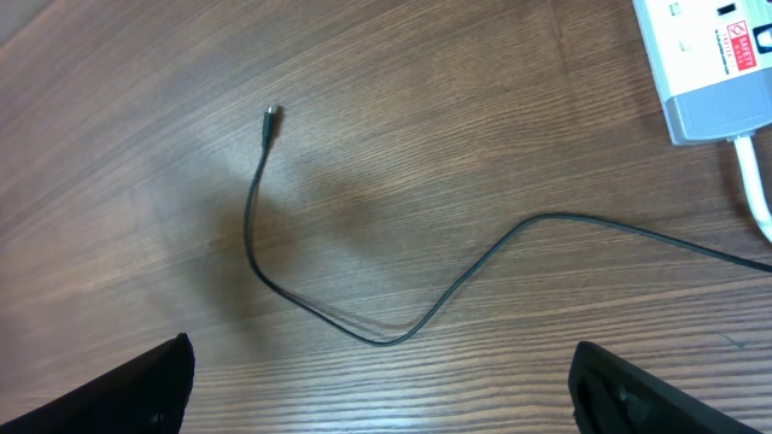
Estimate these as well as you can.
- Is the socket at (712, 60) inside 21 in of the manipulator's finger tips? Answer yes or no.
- Yes
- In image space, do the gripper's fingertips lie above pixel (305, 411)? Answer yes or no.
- Yes
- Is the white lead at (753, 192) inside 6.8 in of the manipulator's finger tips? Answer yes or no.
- No
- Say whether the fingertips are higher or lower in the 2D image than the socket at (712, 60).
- Lower
